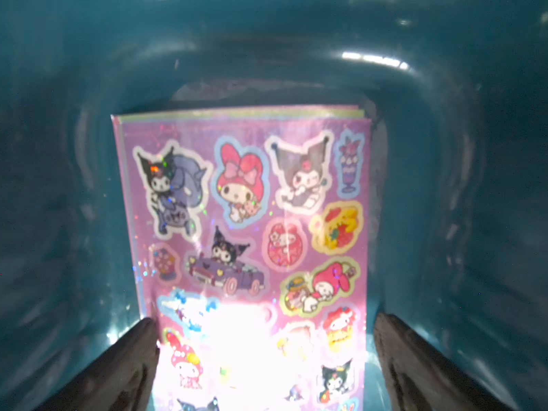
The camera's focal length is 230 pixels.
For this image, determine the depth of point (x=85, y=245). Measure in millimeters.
85 mm.
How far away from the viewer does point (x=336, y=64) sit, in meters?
0.075 m.
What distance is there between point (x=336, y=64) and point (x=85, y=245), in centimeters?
10.8 cm.
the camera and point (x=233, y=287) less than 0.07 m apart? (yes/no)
No.
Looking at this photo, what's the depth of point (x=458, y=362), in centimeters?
8.6 cm.
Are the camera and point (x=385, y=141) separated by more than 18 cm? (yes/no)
No.
